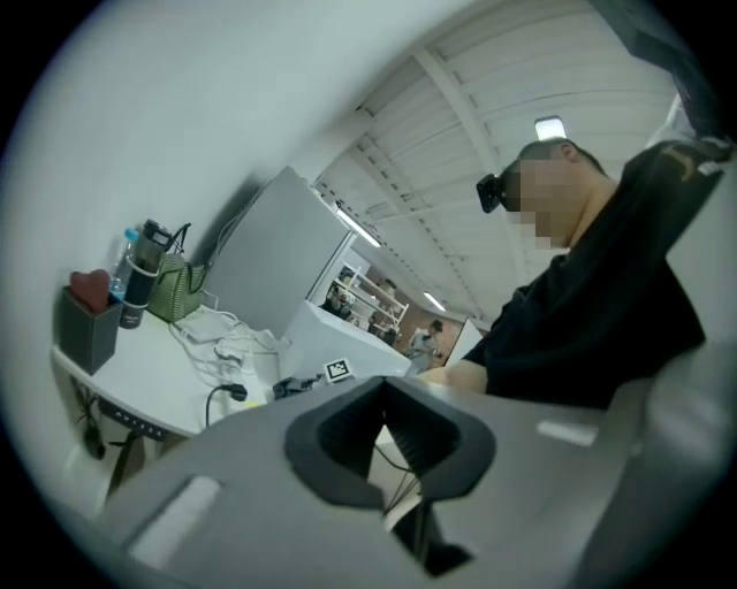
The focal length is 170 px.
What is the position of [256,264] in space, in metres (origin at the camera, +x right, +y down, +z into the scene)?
(-0.536, -0.127, 0.705)

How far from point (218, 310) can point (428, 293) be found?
13.246 feet

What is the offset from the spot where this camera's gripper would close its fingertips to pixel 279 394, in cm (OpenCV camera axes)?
(-25.7, 21.9, 27.9)

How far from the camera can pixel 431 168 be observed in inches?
66.46

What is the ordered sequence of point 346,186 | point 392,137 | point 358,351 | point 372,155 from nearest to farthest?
point 358,351, point 392,137, point 372,155, point 346,186

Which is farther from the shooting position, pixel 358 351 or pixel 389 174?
pixel 389 174

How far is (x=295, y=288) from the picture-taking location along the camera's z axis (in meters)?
0.867

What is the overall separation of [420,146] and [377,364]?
206.6 centimetres

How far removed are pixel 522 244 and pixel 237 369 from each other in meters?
2.824

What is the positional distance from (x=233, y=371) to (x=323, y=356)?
10.00 inches

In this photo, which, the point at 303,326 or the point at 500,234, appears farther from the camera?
the point at 500,234

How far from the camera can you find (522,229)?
165.0 cm

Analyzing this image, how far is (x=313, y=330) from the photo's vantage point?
0.486 m

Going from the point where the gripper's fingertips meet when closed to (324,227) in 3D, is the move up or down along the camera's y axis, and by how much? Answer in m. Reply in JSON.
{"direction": "up", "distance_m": 0.398}

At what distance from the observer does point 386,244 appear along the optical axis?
13.179 feet

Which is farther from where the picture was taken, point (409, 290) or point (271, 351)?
point (409, 290)

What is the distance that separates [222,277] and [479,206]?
2438 mm

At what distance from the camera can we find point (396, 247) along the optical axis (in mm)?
3890

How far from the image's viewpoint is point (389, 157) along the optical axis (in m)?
1.820

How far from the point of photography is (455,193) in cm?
182.7

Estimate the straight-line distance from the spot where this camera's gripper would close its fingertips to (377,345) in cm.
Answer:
54.9

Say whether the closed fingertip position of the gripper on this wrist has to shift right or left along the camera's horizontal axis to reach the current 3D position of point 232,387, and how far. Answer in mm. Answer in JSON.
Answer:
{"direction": "left", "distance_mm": 310}

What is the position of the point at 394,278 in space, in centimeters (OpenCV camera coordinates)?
(52.7, -31.7, 432.2)

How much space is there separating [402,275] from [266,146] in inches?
158.03

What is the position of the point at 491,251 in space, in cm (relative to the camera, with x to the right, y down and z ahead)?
(178.9, -61.4, 232.1)

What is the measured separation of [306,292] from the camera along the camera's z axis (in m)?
0.916

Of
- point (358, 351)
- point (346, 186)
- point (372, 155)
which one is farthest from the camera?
point (346, 186)
